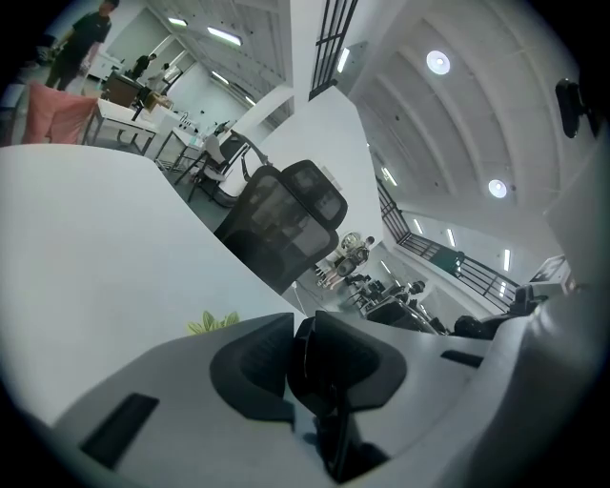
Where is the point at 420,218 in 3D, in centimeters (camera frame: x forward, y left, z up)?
(480.5, -473.0, 85.0)

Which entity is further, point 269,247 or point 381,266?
point 381,266

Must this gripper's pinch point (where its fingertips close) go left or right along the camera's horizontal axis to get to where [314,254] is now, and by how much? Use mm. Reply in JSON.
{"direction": "right", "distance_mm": 49}

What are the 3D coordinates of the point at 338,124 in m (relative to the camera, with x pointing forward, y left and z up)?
(2.802, -0.850, 2.716)

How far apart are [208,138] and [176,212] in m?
1.769

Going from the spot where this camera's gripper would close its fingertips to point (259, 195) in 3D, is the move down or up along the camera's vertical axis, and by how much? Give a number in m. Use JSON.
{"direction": "up", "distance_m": 0.243}

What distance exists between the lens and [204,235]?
346 mm

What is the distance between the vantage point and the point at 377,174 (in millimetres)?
5068

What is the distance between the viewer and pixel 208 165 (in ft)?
5.164

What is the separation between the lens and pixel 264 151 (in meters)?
2.901

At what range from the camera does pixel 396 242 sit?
5055 mm

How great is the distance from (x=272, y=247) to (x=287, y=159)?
2.965m

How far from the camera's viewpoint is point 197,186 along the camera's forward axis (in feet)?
6.028

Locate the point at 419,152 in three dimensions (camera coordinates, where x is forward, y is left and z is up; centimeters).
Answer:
(384.4, -420.2, 315.8)

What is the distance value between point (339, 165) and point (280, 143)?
1.441 m

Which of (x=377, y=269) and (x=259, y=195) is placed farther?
(x=377, y=269)

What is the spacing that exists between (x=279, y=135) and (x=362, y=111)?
4036 mm

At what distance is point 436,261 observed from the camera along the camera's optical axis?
354.8cm

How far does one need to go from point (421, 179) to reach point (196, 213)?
706.0cm

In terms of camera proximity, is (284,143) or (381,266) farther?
(381,266)

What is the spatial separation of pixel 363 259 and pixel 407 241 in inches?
124.87

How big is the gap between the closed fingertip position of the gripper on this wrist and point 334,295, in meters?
3.613

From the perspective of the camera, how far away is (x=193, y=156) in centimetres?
165.2

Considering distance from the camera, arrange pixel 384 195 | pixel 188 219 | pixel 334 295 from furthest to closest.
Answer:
1. pixel 384 195
2. pixel 334 295
3. pixel 188 219

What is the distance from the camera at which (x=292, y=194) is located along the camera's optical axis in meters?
0.621

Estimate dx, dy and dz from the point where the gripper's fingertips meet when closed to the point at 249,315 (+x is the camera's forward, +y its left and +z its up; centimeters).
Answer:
(18.1, 12.7, -11.7)

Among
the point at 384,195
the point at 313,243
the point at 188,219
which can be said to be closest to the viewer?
the point at 188,219
